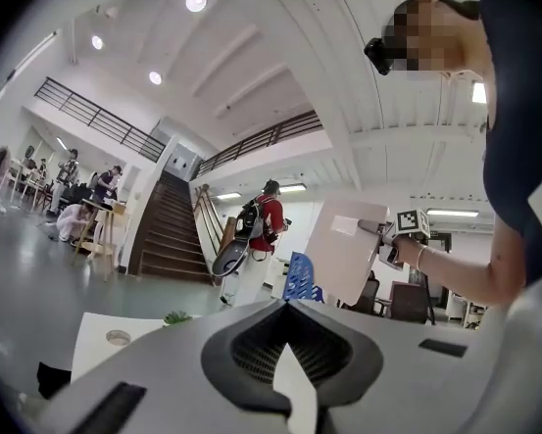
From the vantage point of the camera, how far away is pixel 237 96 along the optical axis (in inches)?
200.49

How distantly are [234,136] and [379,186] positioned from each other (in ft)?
24.680

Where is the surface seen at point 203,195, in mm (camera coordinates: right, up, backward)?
(-2058, 661, -4323)

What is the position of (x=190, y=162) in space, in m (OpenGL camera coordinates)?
(-4.448, 3.025, -7.492)

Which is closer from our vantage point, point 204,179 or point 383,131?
point 383,131

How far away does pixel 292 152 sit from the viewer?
2370 mm

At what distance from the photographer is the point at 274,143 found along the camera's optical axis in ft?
10.222

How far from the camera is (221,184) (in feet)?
13.980

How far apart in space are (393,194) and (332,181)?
1.313 m

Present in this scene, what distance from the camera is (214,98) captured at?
18.001 feet

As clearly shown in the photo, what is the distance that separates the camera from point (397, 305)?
127.1cm

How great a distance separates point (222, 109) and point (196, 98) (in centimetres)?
141.8

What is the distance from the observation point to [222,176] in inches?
149.18

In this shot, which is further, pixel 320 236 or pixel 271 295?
pixel 271 295

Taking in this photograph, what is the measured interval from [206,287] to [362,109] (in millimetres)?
3430

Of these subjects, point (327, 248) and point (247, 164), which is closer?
point (327, 248)

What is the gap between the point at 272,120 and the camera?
561.1cm

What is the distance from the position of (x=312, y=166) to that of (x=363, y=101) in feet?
5.179

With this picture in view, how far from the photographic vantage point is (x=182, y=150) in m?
7.079

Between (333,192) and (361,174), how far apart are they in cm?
73.0

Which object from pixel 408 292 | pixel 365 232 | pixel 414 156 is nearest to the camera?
pixel 365 232

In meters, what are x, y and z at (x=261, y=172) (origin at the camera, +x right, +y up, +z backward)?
(-0.216, 0.943, -3.096)

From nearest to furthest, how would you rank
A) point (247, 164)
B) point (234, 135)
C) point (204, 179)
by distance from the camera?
point (247, 164), point (204, 179), point (234, 135)
